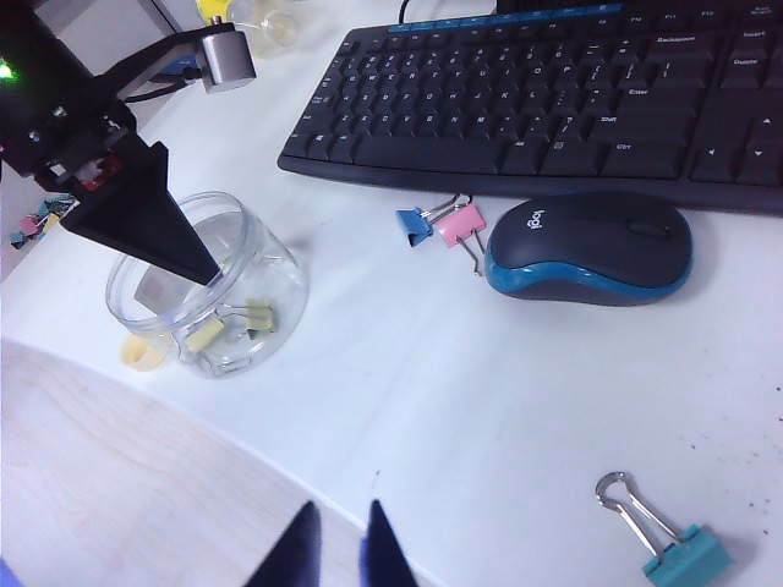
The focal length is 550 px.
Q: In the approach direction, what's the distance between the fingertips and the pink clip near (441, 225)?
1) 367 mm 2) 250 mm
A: 2
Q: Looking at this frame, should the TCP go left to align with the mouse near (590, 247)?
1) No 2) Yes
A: 1
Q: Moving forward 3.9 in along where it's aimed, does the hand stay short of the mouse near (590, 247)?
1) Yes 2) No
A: 1
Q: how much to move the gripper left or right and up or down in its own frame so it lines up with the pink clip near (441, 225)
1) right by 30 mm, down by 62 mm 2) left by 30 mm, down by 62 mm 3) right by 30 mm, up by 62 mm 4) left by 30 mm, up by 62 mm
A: 1
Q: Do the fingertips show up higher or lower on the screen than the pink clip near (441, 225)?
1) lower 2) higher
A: 1
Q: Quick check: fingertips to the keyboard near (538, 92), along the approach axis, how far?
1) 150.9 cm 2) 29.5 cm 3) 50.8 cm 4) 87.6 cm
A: 2
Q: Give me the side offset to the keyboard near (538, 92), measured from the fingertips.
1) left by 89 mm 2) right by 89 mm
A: 2
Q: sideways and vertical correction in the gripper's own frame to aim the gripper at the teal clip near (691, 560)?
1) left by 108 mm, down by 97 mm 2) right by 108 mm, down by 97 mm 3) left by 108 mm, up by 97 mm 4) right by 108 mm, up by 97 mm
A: 2
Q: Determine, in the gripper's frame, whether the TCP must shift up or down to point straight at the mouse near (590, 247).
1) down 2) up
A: 1
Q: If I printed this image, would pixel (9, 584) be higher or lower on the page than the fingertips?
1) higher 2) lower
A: 2
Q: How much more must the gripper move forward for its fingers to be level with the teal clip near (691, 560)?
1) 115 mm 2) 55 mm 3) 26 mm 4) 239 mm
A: 2
